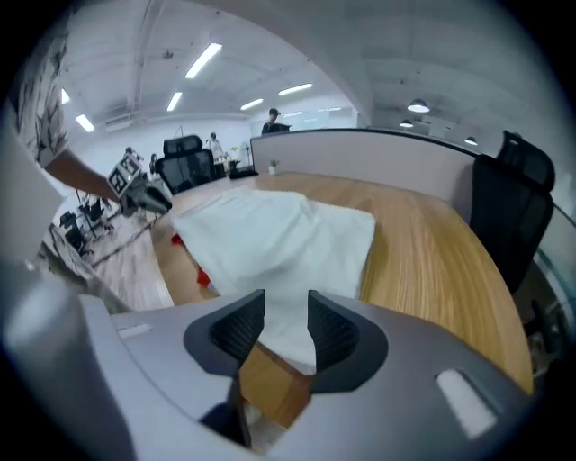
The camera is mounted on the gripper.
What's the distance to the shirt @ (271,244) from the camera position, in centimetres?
The shirt @ (271,244) sits about 21.3 cm away.
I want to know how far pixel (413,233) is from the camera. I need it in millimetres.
Maybe 238 mm.
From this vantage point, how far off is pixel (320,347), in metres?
Maybe 0.084 m.
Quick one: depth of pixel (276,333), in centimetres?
About 11.4 cm from the camera.
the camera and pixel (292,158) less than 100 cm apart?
yes
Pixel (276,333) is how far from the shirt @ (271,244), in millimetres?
126 mm or so.
